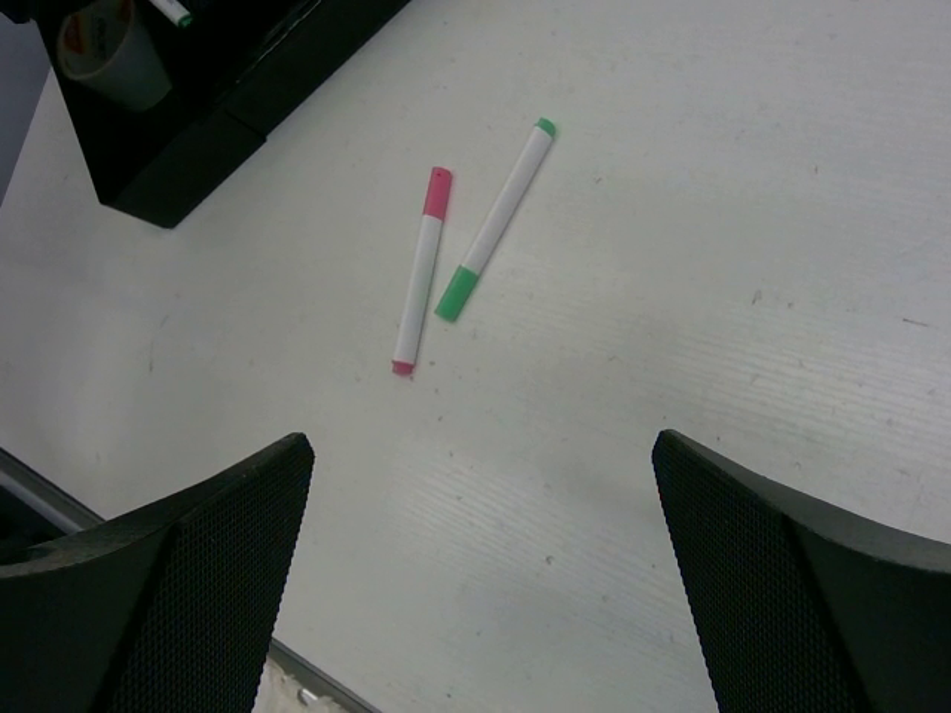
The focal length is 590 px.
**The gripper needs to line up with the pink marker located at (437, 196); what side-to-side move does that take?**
left by 2.8 cm

